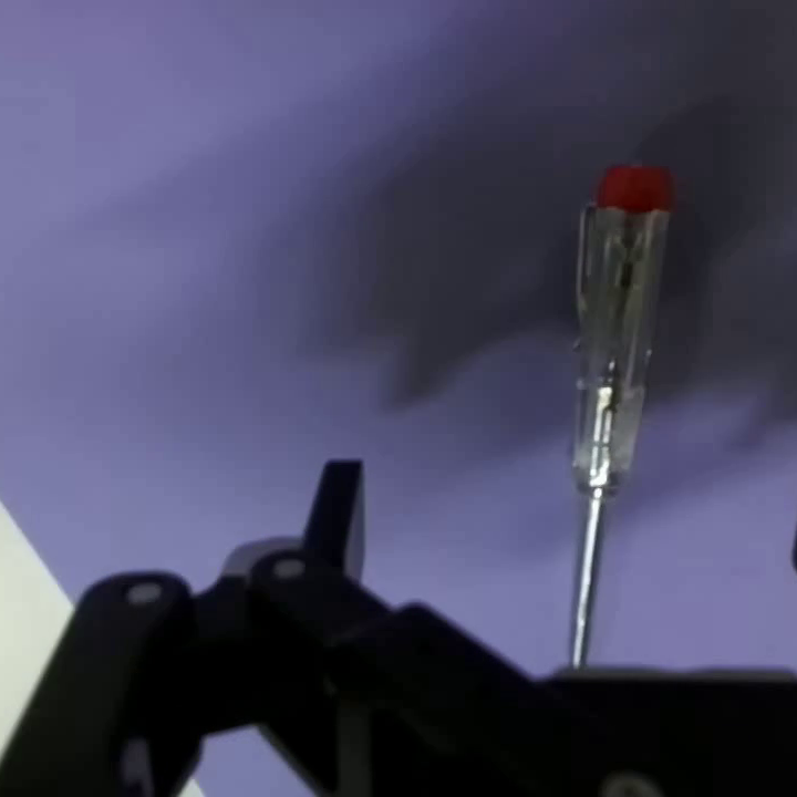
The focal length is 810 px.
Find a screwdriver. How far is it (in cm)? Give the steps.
Location: (616, 310)
Edge pixels: (574, 579), (632, 166)
Span in the image = √((632 - 574)² + (579 - 166)²) = 417 px
Actual span ≈ 10.1 cm
Distance = focal length · actual span / span in the image = 810 · 10.1 / 417 = 19.6 cm
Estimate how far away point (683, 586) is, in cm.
21.0
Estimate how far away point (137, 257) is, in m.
0.192
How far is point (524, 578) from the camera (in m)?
0.211
